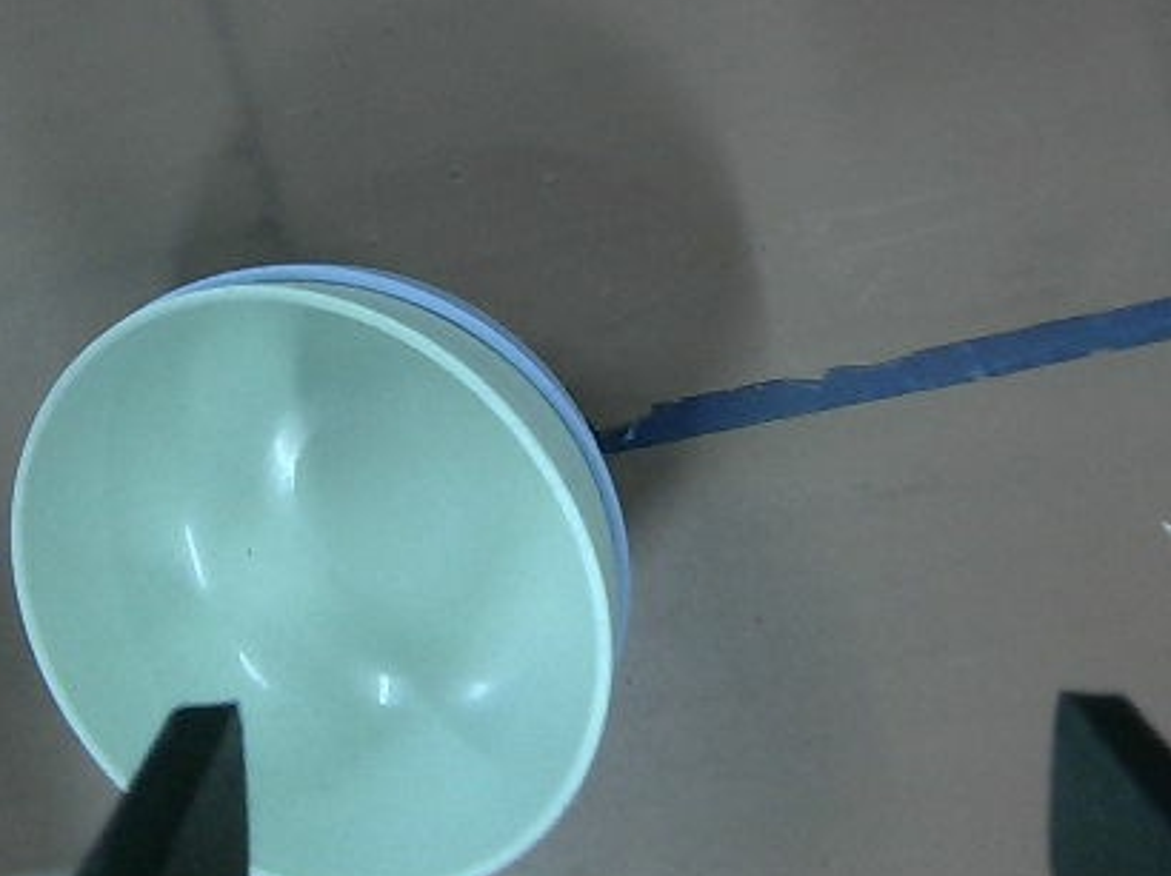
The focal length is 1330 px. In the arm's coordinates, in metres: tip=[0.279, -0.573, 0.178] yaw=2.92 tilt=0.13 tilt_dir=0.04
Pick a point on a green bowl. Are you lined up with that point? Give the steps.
Green bowl: at (304, 506)
Spot straight below the gripper: (678, 389)
Offset right in the image ~ -0.095 m
Offset up in the image ~ -0.031 m
Image right, in the arm's axes = (cos(yaw), sin(yaw)) = (cos(2.92), sin(2.92)) = (-0.976, 0.220)
Image up, in the arm's axes = (-sin(yaw), cos(yaw)) = (-0.220, -0.976)
Move = offset right * image right + offset up * image up = -0.095 * (-0.976, 0.220) + (-0.031) * (-0.220, -0.976) = (0.100, 0.009) m
New position = tip + move = (0.279, -0.573) + (0.100, 0.009) = (0.379, -0.564) m
Distance to move = sqrt(0.100**2 + 0.009**2) = 0.100 m
Lined up (within 0.02 m)? 0.100 >= 0.02, so no
